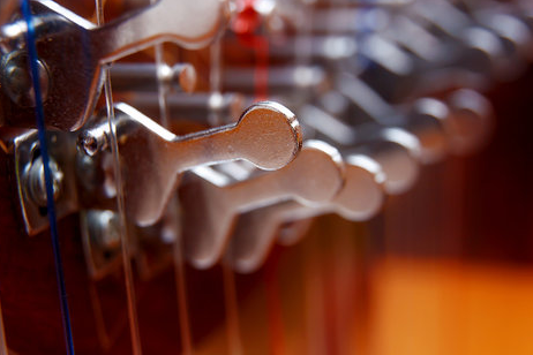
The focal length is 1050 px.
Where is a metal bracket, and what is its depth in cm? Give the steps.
Location: (36, 176)
Opposite edges: (39, 232), (49, 133)
Size in the image = sqrt((49 - 39)^2 + (232 - 133)^2) = 100 px
Actual size: about 1.5 cm
Distance = focal length * actual size / size in the image = 1050 * 1.5 / 100 = 15.8 cm
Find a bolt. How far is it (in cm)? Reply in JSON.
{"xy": [22, 78], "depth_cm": 14.7}
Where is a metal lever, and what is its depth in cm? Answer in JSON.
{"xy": [111, 44], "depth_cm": 14.5}
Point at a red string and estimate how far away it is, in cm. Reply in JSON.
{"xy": [253, 42], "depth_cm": 22.1}
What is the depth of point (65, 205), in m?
0.163
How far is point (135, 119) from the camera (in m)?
0.156
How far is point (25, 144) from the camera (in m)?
0.154
